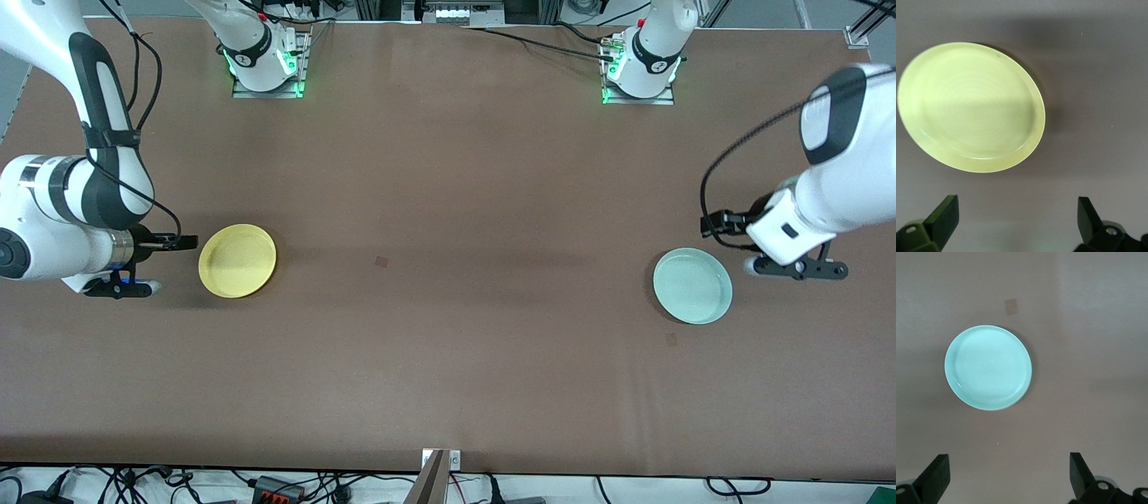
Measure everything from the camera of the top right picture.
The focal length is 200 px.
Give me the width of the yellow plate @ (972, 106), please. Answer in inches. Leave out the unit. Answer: 7.5
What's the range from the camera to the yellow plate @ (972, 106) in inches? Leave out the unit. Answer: 10.7
